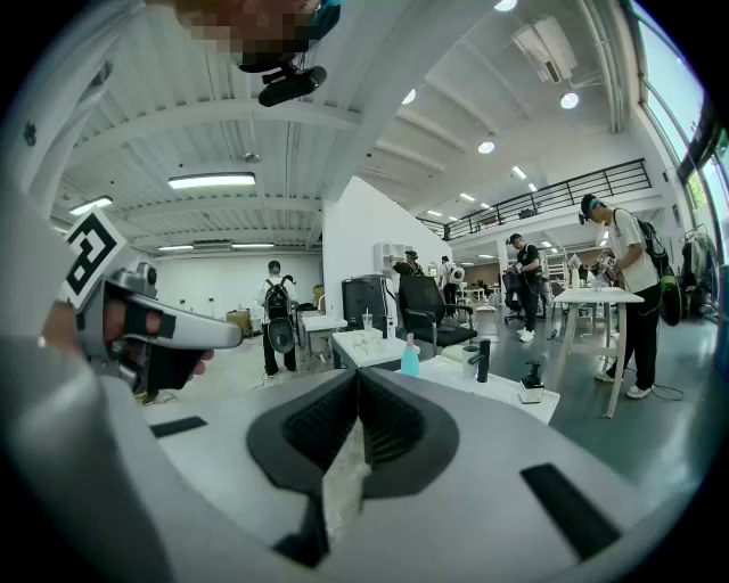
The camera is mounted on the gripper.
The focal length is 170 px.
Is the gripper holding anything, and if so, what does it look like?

Yes, a thin, pale, translucent piece of material is between the black jaws.

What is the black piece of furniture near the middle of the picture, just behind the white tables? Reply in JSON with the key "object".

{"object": "office chair"}

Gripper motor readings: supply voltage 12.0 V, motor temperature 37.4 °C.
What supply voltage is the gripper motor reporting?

The gripper motor's supply voltage is 12.0 V.

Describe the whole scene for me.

This is a fisheye view of a large, bright indoor workspace with white walls and ceiling lights. Several people stand around the room, some wearing backpacks, and one works at a white table on the right. Part of a handheld device with a black and white square marker shows on the left.

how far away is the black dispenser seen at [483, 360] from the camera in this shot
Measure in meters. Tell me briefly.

The z-distance from the camera to the black dispenser seen at [483, 360] is 0.57 m.

